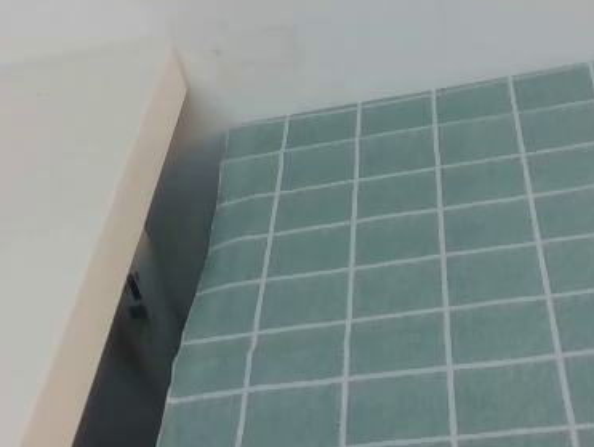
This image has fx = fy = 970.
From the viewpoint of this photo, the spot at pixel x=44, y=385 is 15.6 inches away.
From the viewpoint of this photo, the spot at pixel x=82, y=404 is 16.6 inches away.
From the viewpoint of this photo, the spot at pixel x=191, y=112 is 25.5 inches away.
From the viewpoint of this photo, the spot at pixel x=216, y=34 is 24.1 inches away.
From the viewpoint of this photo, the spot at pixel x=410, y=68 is 24.2 inches away.
